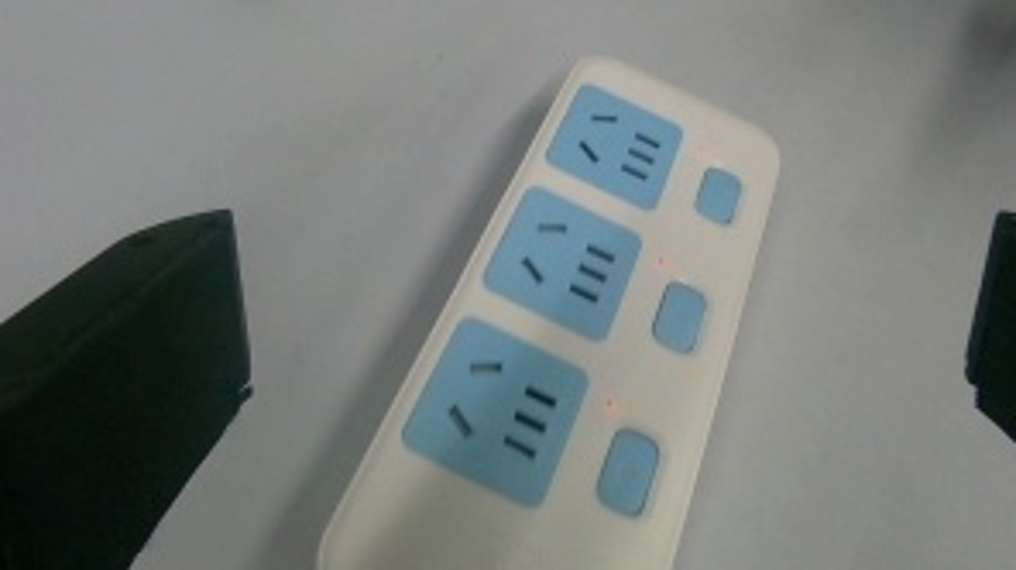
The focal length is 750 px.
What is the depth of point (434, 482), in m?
0.16
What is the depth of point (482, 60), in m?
0.26
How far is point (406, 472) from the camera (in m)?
0.16
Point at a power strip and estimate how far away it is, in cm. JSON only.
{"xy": [520, 485], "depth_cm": 16.3}
